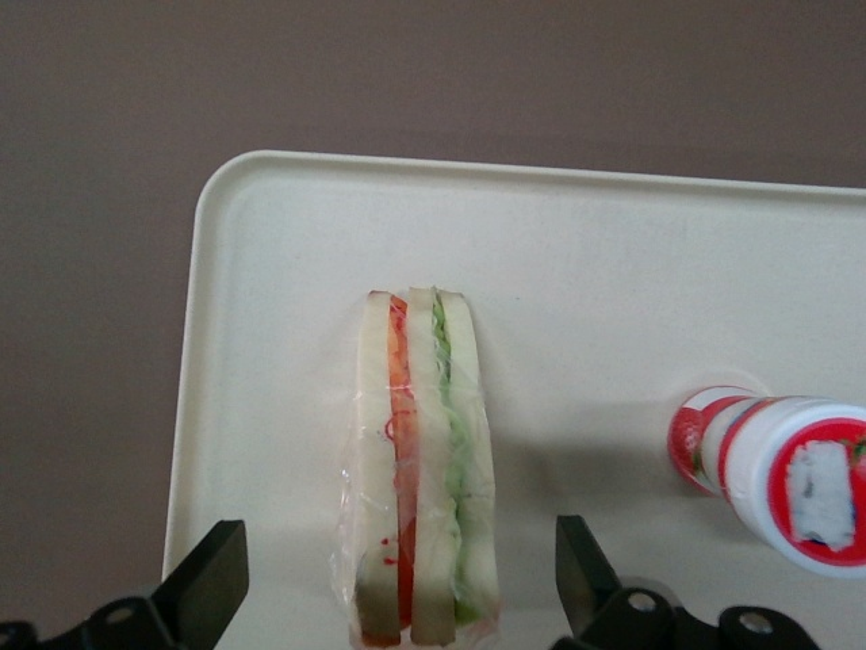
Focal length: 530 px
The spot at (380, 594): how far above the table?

about 10.0 centimetres

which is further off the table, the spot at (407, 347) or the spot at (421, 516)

the spot at (421, 516)

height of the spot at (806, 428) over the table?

about 8.7 centimetres

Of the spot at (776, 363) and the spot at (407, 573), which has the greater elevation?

the spot at (407, 573)

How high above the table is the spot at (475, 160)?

about 0.0 centimetres

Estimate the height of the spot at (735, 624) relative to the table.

about 15.8 centimetres

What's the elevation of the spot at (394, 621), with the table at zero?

about 9.9 centimetres

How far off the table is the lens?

about 25.2 centimetres

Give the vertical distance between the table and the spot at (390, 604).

about 9.9 centimetres

